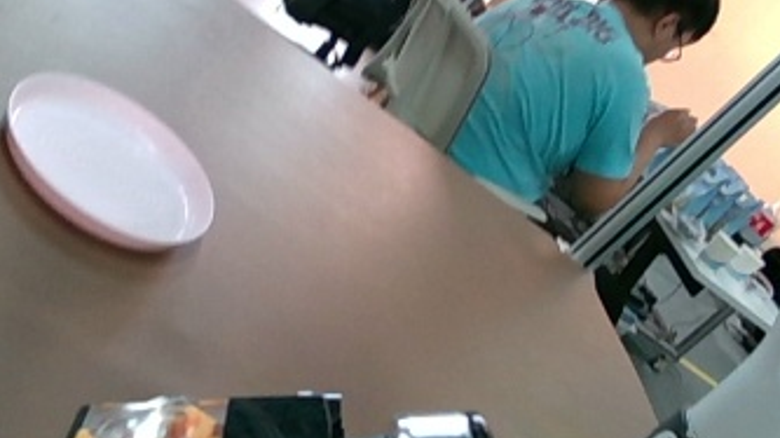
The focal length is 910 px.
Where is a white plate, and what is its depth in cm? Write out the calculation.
Position in the image: (97, 158)
Edges: (9, 108), (210, 223)
Span in the image = sqrt((210 - 9)^2 + (223 - 108)^2) = 232 px
Physical span: about 18.6 cm
Distance from the camera = focal length * physical span / span in the image = 910 * 18.6 / 232 = 73.0 cm
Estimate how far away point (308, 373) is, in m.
0.728
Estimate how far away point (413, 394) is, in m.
0.817
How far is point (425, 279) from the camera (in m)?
1.029
